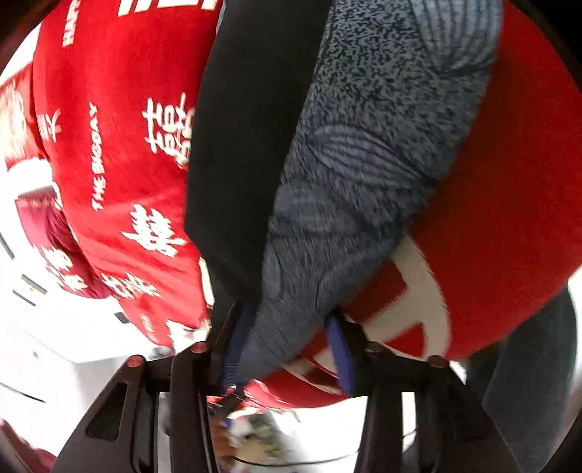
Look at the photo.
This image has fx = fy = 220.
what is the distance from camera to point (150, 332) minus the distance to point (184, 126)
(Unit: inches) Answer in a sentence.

The depth of point (150, 332) minus the depth of point (184, 126) comes out to 32.6 inches.

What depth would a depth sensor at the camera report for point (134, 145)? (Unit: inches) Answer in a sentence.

Point (134, 145) appears at a camera distance of 15.2 inches.

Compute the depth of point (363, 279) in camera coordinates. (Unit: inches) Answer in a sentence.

Point (363, 279) has a depth from the camera of 3.4 inches.

